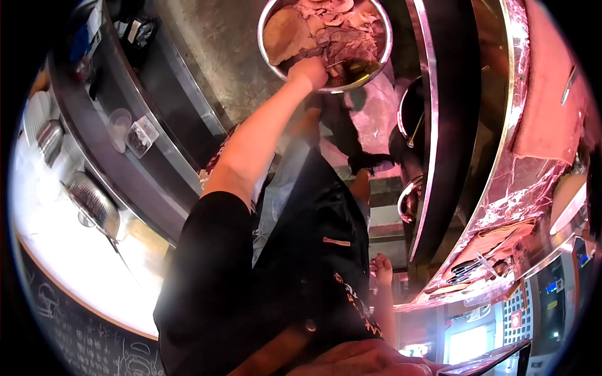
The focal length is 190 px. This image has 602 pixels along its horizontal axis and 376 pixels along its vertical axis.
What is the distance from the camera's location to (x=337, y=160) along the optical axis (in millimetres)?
1210

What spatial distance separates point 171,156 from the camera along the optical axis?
704mm

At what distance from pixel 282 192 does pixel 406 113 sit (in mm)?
528

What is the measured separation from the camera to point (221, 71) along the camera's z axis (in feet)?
2.668

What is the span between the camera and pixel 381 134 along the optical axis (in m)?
0.987

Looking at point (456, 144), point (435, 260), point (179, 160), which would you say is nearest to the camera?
point (456, 144)

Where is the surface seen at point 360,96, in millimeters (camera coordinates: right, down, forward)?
(272, -487, 871)

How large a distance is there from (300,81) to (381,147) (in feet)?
2.685

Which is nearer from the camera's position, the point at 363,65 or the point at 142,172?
the point at 363,65

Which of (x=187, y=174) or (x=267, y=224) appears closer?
(x=267, y=224)

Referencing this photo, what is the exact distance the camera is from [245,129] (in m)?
0.312

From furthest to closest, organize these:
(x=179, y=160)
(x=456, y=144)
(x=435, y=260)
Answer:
(x=179, y=160), (x=435, y=260), (x=456, y=144)

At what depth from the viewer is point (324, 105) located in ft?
3.131

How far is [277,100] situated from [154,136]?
2.023 feet

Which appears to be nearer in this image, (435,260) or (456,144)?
(456,144)

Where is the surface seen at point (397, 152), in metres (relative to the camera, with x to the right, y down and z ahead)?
(0.529, -0.234, 1.025)

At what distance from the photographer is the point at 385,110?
85.5 cm

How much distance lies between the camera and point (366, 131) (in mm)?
992

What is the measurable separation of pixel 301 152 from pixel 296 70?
249 mm

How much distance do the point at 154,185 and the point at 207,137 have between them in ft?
1.403

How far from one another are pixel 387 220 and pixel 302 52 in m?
1.469

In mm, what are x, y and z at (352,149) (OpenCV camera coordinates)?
(269, -259, 1113)

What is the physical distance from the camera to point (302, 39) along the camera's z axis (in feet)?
1.410
